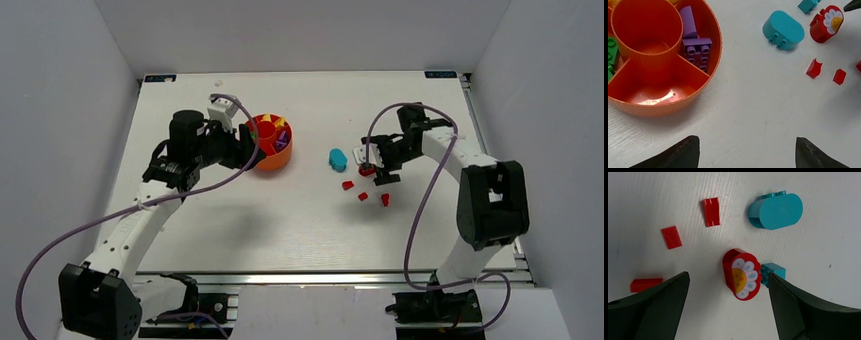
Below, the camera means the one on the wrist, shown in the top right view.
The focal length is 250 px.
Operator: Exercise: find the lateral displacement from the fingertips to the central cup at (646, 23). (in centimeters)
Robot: 11.4 centimeters to the left
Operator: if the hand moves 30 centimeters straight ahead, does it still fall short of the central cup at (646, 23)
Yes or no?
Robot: no
